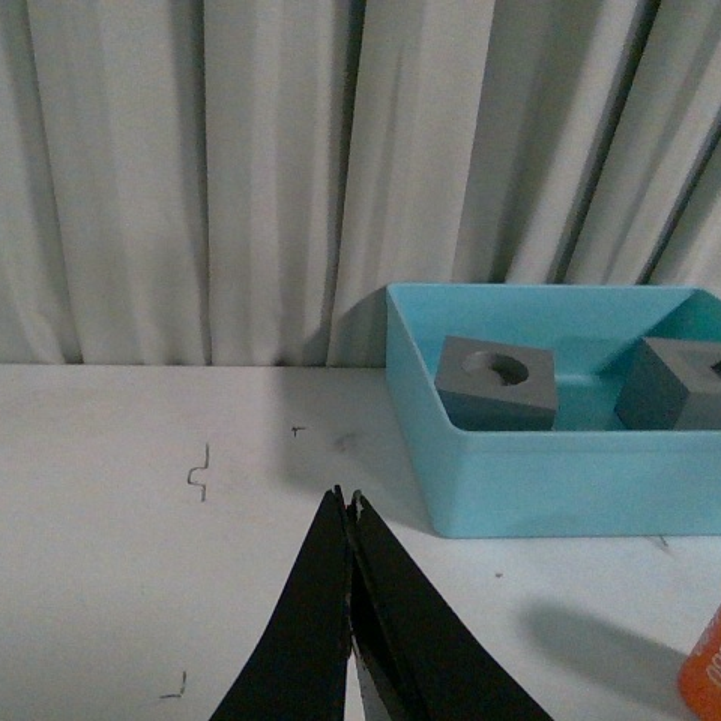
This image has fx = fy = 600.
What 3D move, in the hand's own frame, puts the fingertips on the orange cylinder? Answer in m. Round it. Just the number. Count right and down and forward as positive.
0.22, 0.22, 0.11
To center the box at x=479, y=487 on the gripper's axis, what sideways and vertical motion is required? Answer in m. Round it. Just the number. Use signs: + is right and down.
0.13, 0.20
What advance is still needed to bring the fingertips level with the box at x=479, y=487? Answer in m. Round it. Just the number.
0.23
